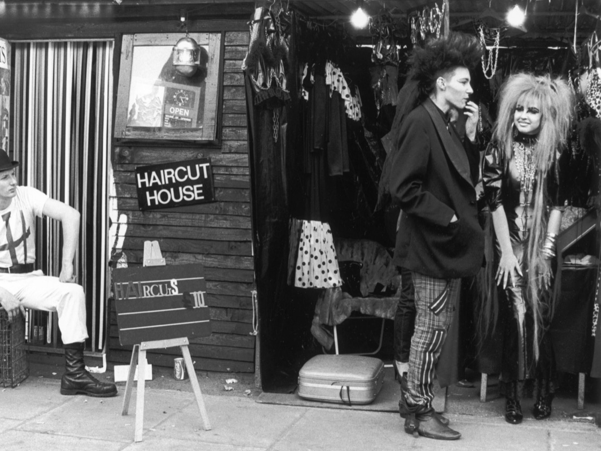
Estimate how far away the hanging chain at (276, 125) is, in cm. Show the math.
Opposite edges: (275, 108), (276, 142)
Physical size ≈ 23.0 cm
Apparent size = √((276 − 275)² + (142 − 108)²) = 34 px
Focal length ≈ 820 px
Distance from the camera = focal length × physical size ÷ apparent size = 820 × 23.0 ÷ 34 = 554.7 cm
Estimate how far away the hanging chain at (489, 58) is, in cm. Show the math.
Opposite edges: (488, 28), (488, 79)
Physical size ≈ 36.2 cm
Apparent size = 79 − 28 = 51 px
Distance from the camera = focal length × physical size ÷ apparent size = 820 × 36.2 ÷ 51 = 582.0 cm
